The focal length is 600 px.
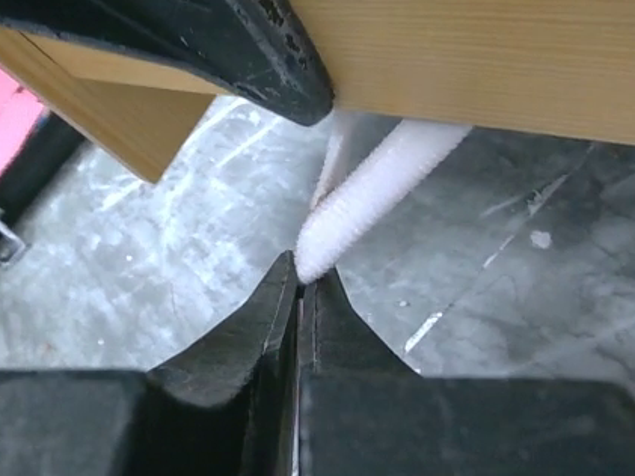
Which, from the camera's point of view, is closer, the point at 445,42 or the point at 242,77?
the point at 445,42

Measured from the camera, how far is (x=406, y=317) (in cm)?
21.5

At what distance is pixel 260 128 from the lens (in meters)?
0.29

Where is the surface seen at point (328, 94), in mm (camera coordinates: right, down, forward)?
(2, -28, 115)

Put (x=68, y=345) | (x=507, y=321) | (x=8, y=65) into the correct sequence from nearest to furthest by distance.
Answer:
(x=8, y=65)
(x=507, y=321)
(x=68, y=345)

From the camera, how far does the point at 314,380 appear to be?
0.115 ft

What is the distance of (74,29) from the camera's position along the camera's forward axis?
107 mm

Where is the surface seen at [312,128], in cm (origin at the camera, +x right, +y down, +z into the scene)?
(-0.2, -5.1, 27.2)

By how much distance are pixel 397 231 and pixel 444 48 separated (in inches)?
5.48

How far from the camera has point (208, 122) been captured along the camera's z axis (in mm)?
316

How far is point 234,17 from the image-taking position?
9.5cm

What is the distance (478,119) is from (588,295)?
0.335 ft

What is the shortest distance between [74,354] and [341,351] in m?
0.26

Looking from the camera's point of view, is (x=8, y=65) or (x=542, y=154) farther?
(x=542, y=154)

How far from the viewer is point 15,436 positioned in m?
0.03

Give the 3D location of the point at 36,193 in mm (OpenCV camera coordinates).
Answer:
(-182, -29, 385)

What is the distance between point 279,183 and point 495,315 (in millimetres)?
118

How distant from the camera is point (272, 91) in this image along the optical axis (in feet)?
0.37

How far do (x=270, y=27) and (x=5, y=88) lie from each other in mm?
383

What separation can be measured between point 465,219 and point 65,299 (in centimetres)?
23.0

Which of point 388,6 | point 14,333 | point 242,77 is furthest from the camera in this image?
point 14,333

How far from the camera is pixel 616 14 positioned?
0.07 m

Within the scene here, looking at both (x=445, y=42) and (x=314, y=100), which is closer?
(x=445, y=42)
